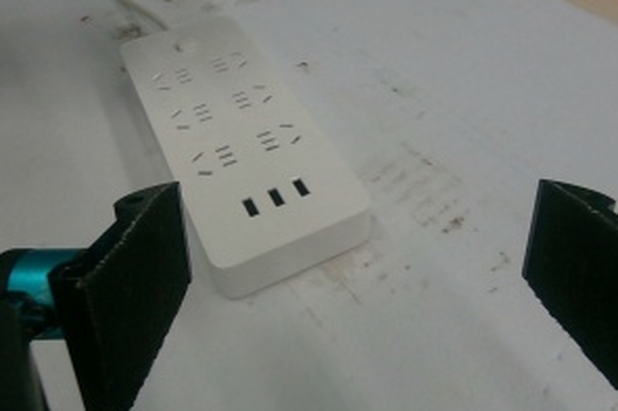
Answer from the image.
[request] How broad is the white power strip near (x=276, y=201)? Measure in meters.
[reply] 0.083 meters
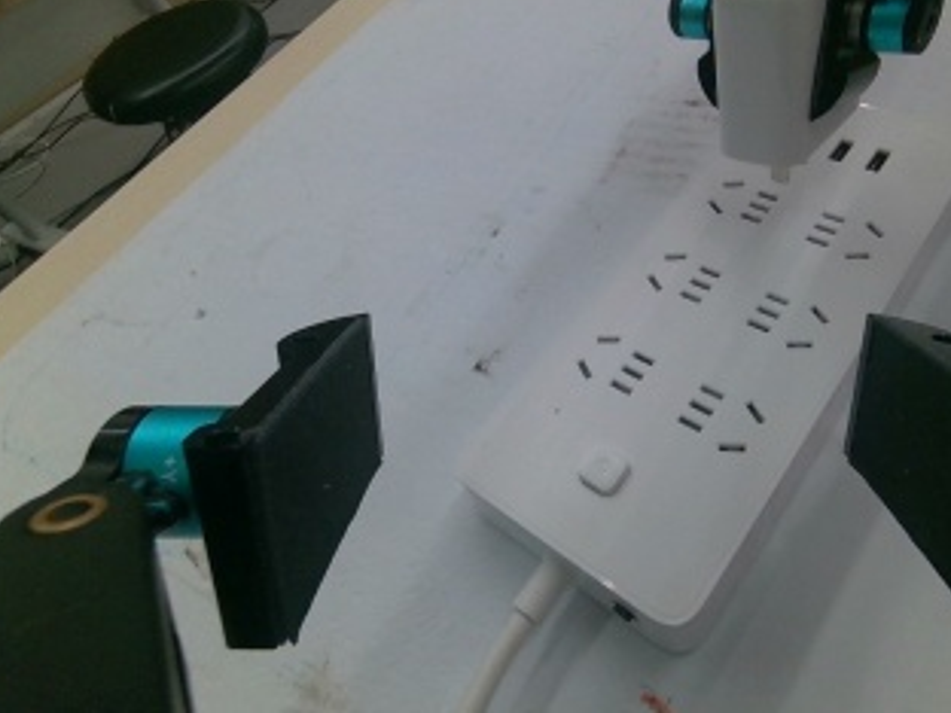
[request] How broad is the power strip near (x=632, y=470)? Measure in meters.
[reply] 0.083 meters
